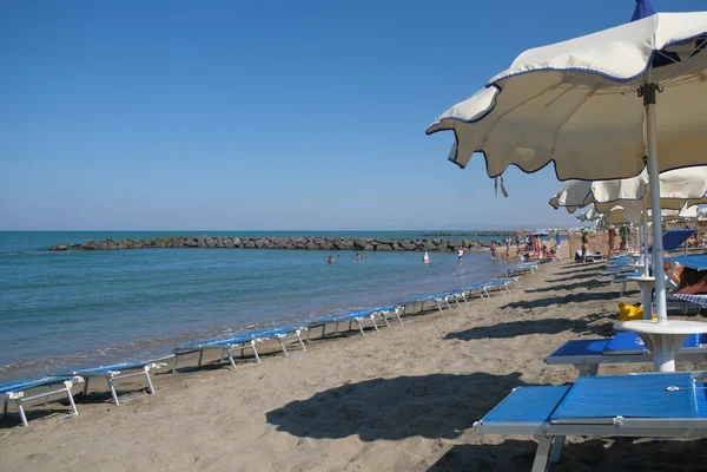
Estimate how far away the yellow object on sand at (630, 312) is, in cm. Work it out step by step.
Edge pixels: (618, 311), (643, 311)
Actual size ≈ 25.1 cm
Size in pixels = 643 - 618 = 25 px
Focal length ≈ 540 px
Depth = focal length × actual size / size in pixels = 540 × 25.1 / 25 = 542.2 cm
